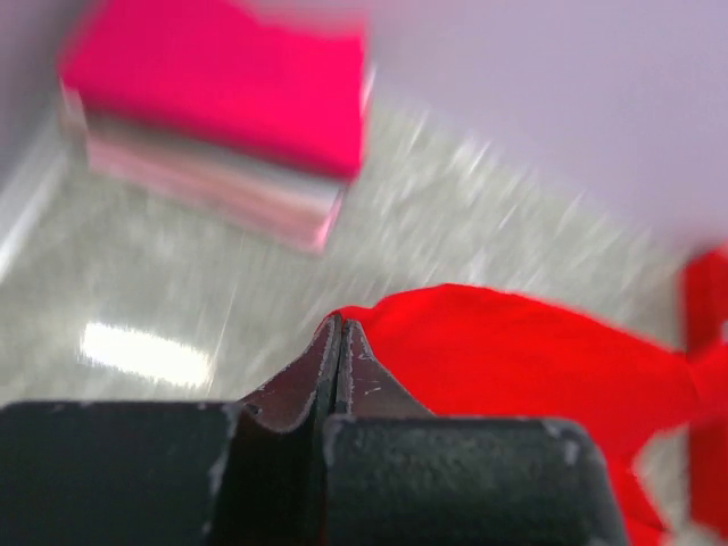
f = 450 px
camera depth of the point at (496, 36)	50 cm.
deeper object, the point at (239, 35) vs the point at (652, 134)	The point at (652, 134).
camera-to-point at (377, 114) distance	59 cm.
depth reading for the point at (233, 292)	45 cm.
more distant of the point at (44, 365) / the point at (451, 150)	The point at (451, 150).
